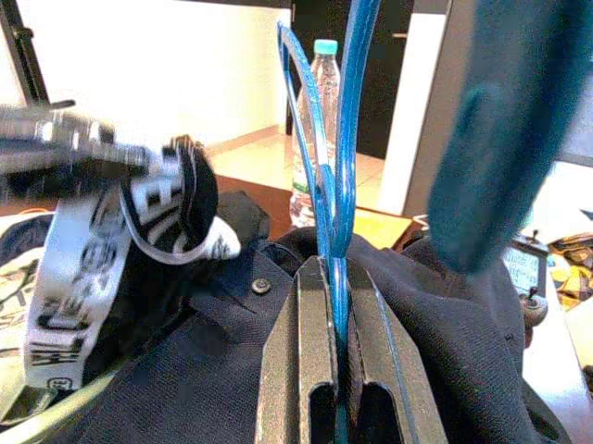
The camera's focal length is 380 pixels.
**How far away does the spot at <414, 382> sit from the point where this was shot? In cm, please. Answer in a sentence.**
Its depth is about 6.6cm.

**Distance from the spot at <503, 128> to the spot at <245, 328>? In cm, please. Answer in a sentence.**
The distance is about 14.8cm.

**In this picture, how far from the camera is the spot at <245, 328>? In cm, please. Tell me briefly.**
Depth: 18.4cm.

